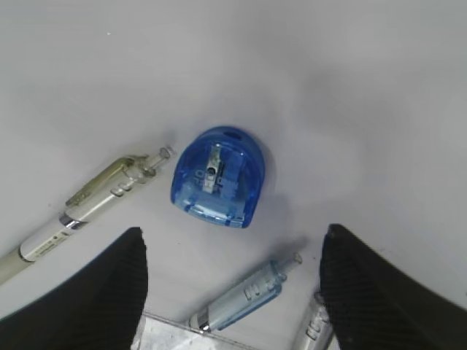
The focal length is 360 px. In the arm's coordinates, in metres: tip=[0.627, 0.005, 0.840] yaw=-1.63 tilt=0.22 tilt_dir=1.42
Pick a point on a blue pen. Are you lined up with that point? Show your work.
Blue pen: at (244, 294)
Going straight down, the gripper lands at: (244, 196)
Gap right in the picture ≈ 0.000 m
Gap up in the picture ≈ -0.053 m
Picture right, in the arm's axes = (cos(yaw), sin(yaw)) = (cos(-1.63), sin(-1.63)) = (-0.059, -0.998)
Picture up, in the arm's axes = (-sin(yaw), cos(yaw)) = (0.998, -0.059)
Move = gap right × picture right + gap up × picture up = 0.000 × (-0.059, -0.998) + (-0.053) × (0.998, -0.059) = (-0.053, 0.003) m
Target = tip + move = (0.627, 0.005) + (-0.053, 0.003) = (0.574, 0.008) m
Distance to move = √((-0.053)² + 0.003²) = 0.053 m
Lined up (within 0.02 m)? 0.053 ≥ 0.02, so no
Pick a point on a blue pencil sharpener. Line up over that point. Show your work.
Blue pencil sharpener: at (217, 178)
Going straight down, the gripper lands at: (244, 196)
Gap right in the picture ≈ -0.011 m
Gap up in the picture ≈ 0.006 m
Picture right, in the arm's axes = (cos(yaw), sin(yaw)) = (cos(-1.63), sin(-1.63)) = (-0.059, -0.998)
Picture up, in the arm's axes = (-sin(yaw), cos(yaw)) = (0.998, -0.059)
Move = gap right × picture right + gap up × picture up = -0.011 × (-0.059, -0.998) + 0.006 × (0.998, -0.059) = (0.007, 0.011) m
Target = tip + move = (0.627, 0.005) + (0.007, 0.011) = (0.634, 0.016) m
Distance to move = √(0.007² + 0.011²) = 0.013 m
Lined up before moving (within 0.02 m)? 0.013 < 0.02, so yes
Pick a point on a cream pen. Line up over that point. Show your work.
Cream pen: at (88, 211)
Going straight down, the gripper lands at: (244, 196)
Gap right in the picture ≈ -0.074 m
Gap up in the picture ≈ -0.017 m
Picture right, in the arm's axes = (cos(yaw), sin(yaw)) = (cos(-1.63), sin(-1.63)) = (-0.059, -0.998)
Picture up, in the arm's axes = (-sin(yaw), cos(yaw)) = (0.998, -0.059)
Move = gap right × picture right + gap up × picture up = -0.074 × (-0.059, -0.998) + (-0.017) × (0.998, -0.059) = (-0.013, 0.075) m
Target = tip + move = (0.627, 0.005) + (-0.013, 0.075) = (0.614, 0.080) m
Distance to move = √((-0.013)² + 0.075²) = 0.076 m
Lined up before moving (within 0.02 m)? 0.076 ≥ 0.02, so no
